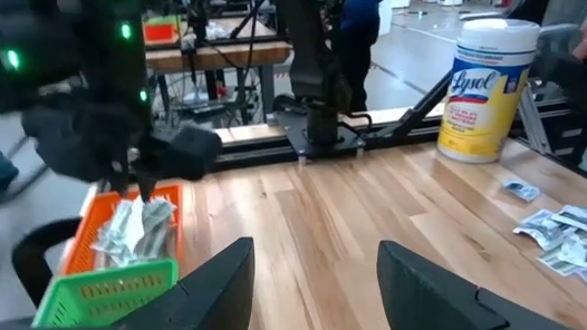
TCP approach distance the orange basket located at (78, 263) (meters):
0.224
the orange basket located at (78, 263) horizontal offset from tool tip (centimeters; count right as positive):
-22.7
